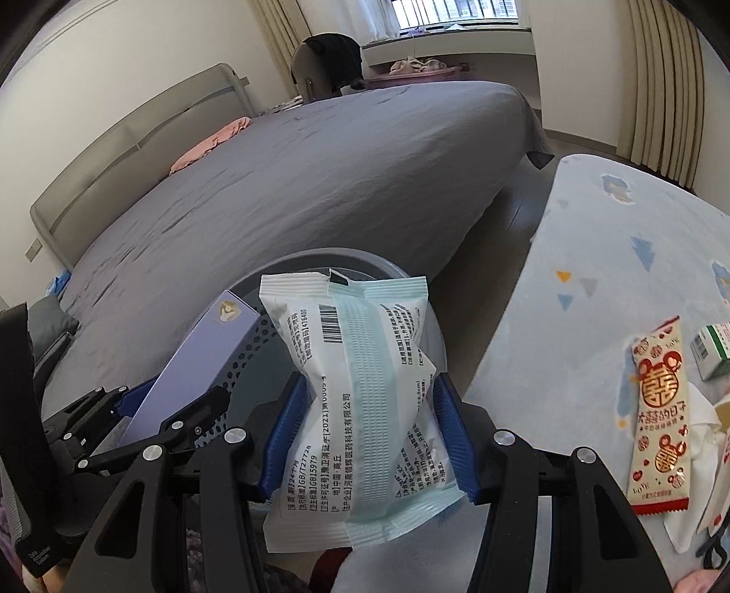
**Question:** the light blue patterned cloth seen at (604, 275) vs the purple box seen at (197, 364), which is further away
a: the light blue patterned cloth
b: the purple box
**Answer:** a

**Question:** Is the surface at (409, 444) more distant from the camera than 20 cm?
a: No
b: Yes
**Answer:** a

**Question:** Quick one: depth of the surface at (561, 340)?
a: 9.2 cm
b: 4.8 cm
c: 17.4 cm
**Answer:** c

**Question:** i need the depth for the surface at (317, 420)
a: 5.4 cm
b: 3.5 cm
c: 2.3 cm
d: 8.3 cm
**Answer:** d

**Question:** What's the z-distance of the surface at (460, 212) from the camera?
a: 59.1 cm
b: 112.5 cm
**Answer:** a

**Question:** From this vantage point, how far off is the surface at (426, 165)?
a: 23.4 cm
b: 5.8 cm
c: 11.7 cm
d: 46.9 cm
**Answer:** d

**Question:** What's the depth to the surface at (352, 382)?
a: 8.7 cm
b: 19.1 cm
**Answer:** a

**Question:** How far into the scene is the surface at (291, 398), counting from the camera?
a: 13.0 cm
b: 8.8 cm
**Answer:** b

